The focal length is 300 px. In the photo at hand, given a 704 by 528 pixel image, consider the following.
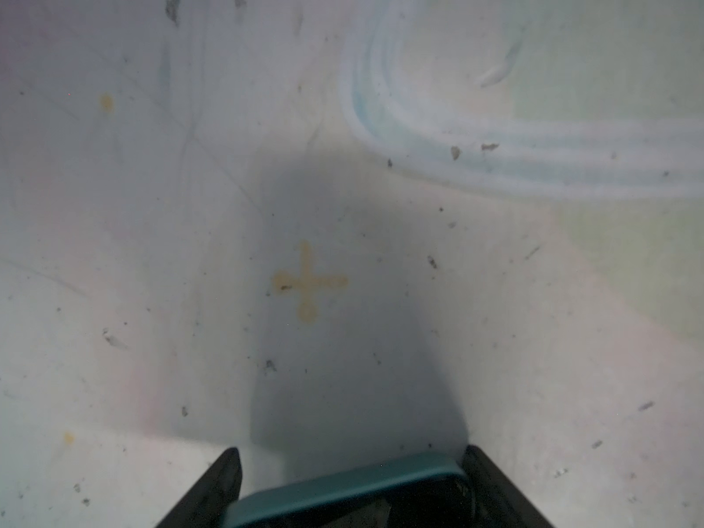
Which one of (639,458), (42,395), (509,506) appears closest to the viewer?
(509,506)

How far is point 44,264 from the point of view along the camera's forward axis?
10.5 cm

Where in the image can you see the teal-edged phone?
(350, 491)

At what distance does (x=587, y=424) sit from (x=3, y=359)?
0.686ft

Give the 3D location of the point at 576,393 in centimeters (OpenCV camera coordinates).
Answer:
(6.8, 3.7, 8.7)

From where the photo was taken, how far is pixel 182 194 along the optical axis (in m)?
0.10

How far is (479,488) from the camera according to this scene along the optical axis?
0.242 ft

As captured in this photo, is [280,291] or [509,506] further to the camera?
[280,291]

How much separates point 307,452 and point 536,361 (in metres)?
0.08

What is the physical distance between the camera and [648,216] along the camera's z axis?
8.2cm

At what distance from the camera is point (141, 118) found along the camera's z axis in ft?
0.32

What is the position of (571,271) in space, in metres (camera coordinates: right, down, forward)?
(0.063, 0.002, 0.085)

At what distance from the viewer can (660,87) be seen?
8.0cm

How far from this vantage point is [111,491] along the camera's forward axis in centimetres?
11.0

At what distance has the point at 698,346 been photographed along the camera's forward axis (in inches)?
3.26

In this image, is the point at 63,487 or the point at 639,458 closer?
the point at 639,458

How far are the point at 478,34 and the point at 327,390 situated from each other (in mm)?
105

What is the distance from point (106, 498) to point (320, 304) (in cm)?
11.7
